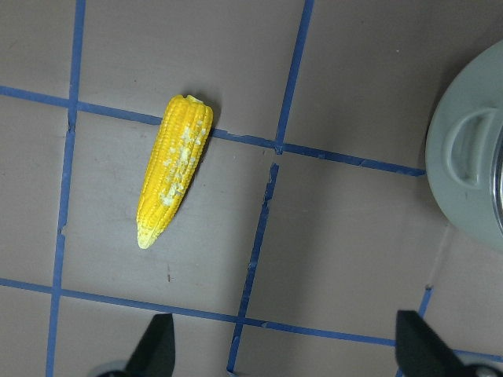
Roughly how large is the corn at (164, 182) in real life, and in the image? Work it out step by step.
Real size ≈ 18.0 cm
Edges: (142, 248), (195, 98)
Apparent size = √((195 − 142)² + (248 − 98)²) = 159 px
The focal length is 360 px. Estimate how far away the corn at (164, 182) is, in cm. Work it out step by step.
Distance from the camera = focal length × real size / apparent size = 360 × 18.0 / 159 = 40.8 cm
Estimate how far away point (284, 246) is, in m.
0.460
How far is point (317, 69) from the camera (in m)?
0.410
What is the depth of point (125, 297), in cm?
46.8
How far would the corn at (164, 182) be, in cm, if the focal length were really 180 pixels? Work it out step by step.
Distance from the camera = focal length × real size / apparent size = 180 × 18.0 / 159 = 20.4 cm
